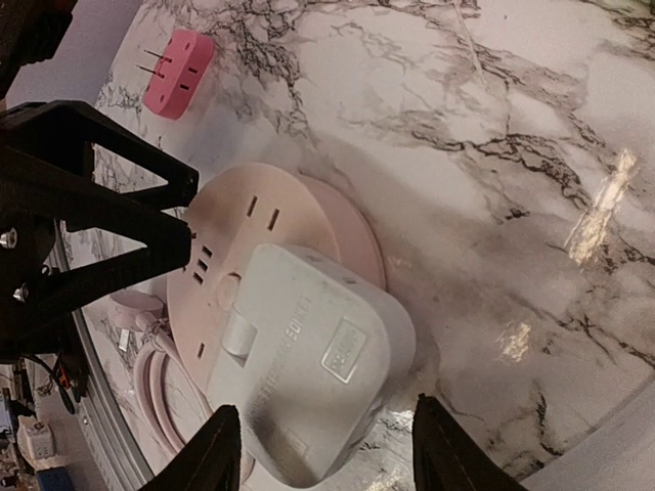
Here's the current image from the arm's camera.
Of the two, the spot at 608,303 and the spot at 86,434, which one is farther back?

In terms of distance to the camera, between the spot at 608,303 and the spot at 86,434 the larger belongs to the spot at 86,434.

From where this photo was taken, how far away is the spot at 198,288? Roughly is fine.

From where the picture was taken, the spot at 198,288 is about 6 inches away.

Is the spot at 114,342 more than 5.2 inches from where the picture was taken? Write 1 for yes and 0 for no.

1

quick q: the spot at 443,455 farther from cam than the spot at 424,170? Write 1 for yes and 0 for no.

0

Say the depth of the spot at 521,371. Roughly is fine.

The distance from the camera to the spot at 521,371 comes out to 4 inches.

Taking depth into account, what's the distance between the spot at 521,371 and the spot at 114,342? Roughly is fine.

Going straight from the spot at 521,371 to the spot at 114,342 covers 12 inches.

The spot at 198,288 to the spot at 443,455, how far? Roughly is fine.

Measured point to point, the spot at 198,288 and the spot at 443,455 are 4 inches apart.

